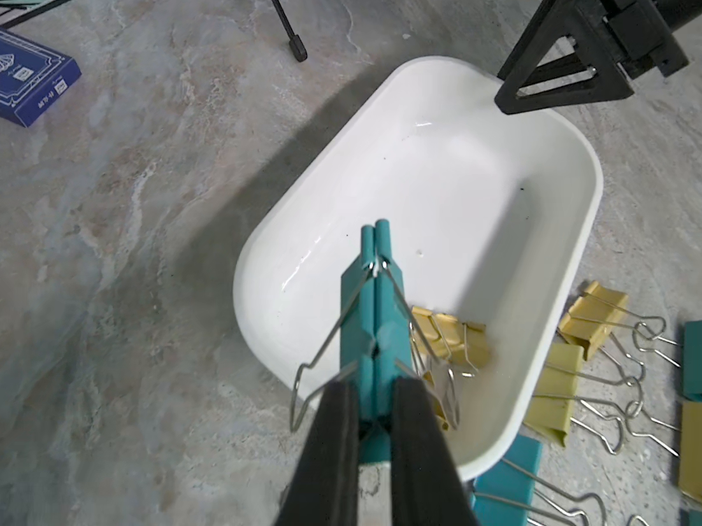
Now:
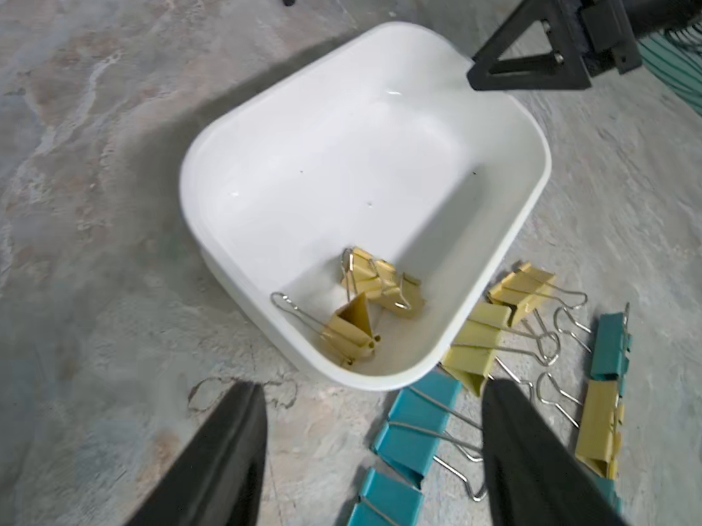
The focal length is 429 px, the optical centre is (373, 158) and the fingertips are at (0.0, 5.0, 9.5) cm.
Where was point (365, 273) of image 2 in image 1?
[427, 337]
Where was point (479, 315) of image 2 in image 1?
[551, 359]
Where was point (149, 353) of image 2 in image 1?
[235, 466]
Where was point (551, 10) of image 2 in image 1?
[574, 24]
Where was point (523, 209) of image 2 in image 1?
[581, 231]
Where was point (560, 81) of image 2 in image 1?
[598, 93]
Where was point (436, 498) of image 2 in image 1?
out of view
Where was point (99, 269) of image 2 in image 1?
[176, 390]
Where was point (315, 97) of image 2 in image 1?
[343, 165]
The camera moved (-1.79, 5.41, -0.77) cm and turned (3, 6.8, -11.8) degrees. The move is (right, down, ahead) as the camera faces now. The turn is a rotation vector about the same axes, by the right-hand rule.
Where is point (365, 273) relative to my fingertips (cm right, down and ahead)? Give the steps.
Match in image 1: (427, 337)
Lens distortion: small
Corrected for the turn = (427, 337) rotated by (-3, -6.8, 11.8) degrees = (336, 366)
Parallax in y = 366 - 273 = 93 px
Pixels from centre = 366 - 158 = 208 px
Depth = (focal length × move down - pixels from centre × move ahead) / parallax = (429 × 5.41 - 208 × (-0.77)) / 93 = (2320.89 - (-160.16)) / 93 = 2481.05 / 93 = 26.7 cm
Right of the camera ≈ -0.5 cm
Down from the camera ≈ 6.7 cm
Offset = (right, down, depth) - fingertips = (-0.5, 6.7, 26.7) - (0.0, 5.0, 9.5) = (-0.5, 1.7, 17.2) cm
If I closed now, would that point be between the fingertips? no
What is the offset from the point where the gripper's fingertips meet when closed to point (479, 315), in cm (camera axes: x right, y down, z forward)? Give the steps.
Match in image 1: (551, 359)
Lens distortion: small
Corrected for the turn = (551, 359) rotated by (-3, -6.8, 11.8) degrees = (452, 406)
Parallax in y = 406 - 315 = 91 px
Pixels from centre = 406 - 158 = 248 px
Depth = (focal length × move down - pixels from centre × move ahead) / parallax = (429 × 5.41 - 248 × (-0.77)) / 91 = (2320.89 - (-190.96)) / 91 = 2511.85 / 91 = 27.6 cm
Right of the camera ≈ 6.8 cm
Down from the camera ≈ 9.5 cm
Offset = (right, down, depth) - fingertips = (6.8, 9.5, 27.6) - (0.0, 5.0, 9.5) = (6.8, 4.5, 18.1) cm
If I closed now, would that point be between the fingertips? no
